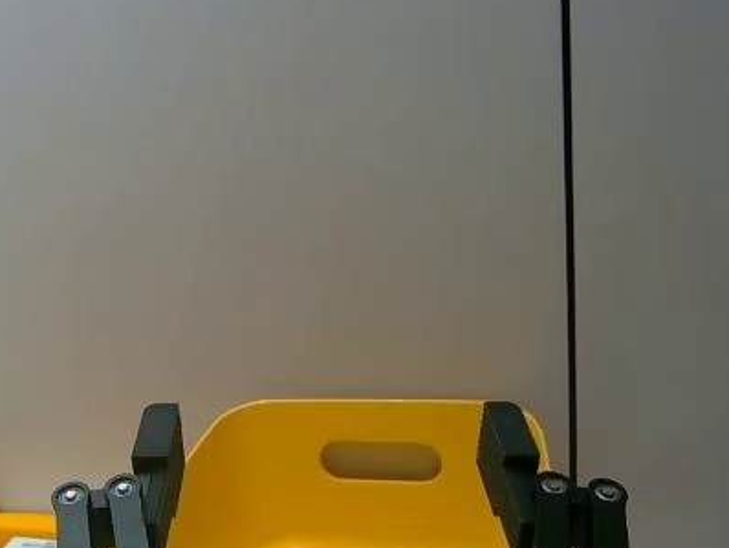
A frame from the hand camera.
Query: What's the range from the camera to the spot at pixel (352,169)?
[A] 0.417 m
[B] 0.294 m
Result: A
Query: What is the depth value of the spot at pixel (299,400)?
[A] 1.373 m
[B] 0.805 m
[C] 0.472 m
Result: C
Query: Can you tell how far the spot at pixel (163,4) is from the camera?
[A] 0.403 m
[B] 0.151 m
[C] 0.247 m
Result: A
